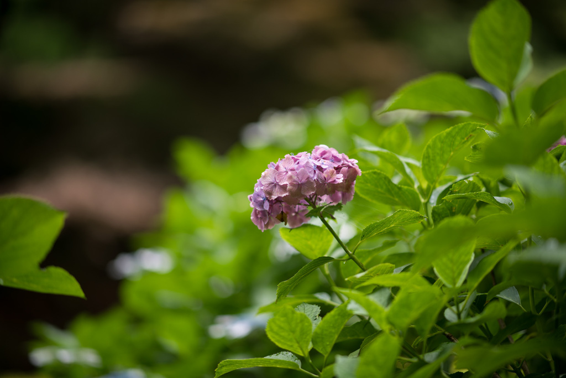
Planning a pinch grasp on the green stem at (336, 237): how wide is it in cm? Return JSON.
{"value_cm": 0.4}
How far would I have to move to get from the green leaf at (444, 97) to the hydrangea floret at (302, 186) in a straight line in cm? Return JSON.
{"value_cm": 23.9}
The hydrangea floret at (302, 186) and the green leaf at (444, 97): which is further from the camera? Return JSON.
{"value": "green leaf"}
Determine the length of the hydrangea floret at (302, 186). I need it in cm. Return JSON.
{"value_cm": 13.2}
